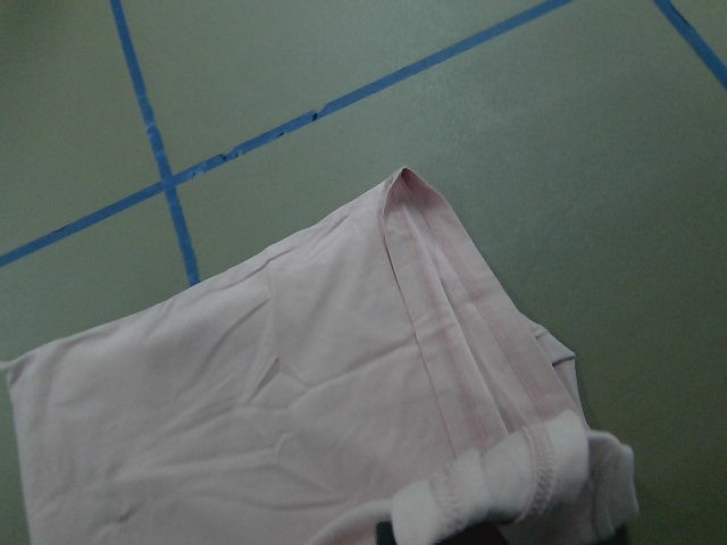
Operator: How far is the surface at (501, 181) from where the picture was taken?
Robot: About 36.0cm.
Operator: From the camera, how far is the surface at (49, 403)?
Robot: About 36.8cm.
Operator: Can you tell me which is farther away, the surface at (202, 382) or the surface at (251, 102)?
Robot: The surface at (251, 102).
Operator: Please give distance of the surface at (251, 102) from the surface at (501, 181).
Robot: About 20.8cm.
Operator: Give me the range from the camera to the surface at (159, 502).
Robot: About 33.3cm.
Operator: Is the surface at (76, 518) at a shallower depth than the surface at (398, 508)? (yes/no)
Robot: No.
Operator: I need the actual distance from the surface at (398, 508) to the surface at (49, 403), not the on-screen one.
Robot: About 27.2cm.
